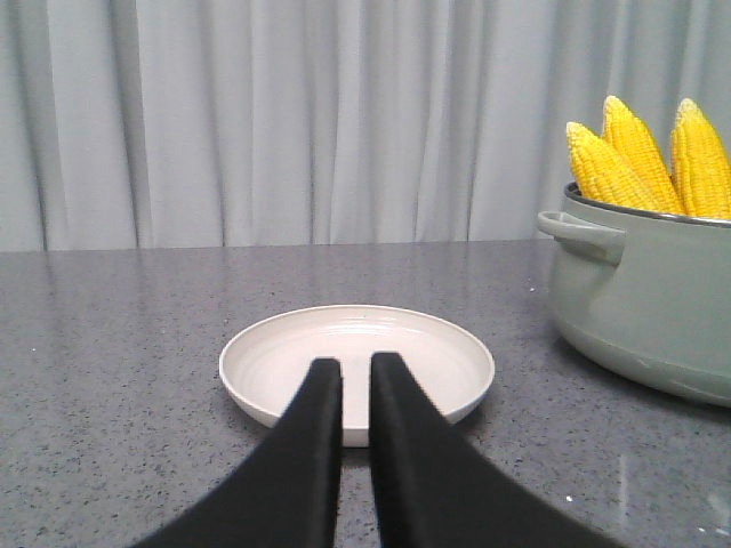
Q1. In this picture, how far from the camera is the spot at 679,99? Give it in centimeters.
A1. 86.9

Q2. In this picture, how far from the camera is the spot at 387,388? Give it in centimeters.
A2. 10.0

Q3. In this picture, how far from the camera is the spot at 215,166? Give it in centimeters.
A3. 81.3

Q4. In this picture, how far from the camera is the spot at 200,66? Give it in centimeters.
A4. 77.5

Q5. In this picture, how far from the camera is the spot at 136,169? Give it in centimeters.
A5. 80.4

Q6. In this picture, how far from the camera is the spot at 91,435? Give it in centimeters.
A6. 36.9

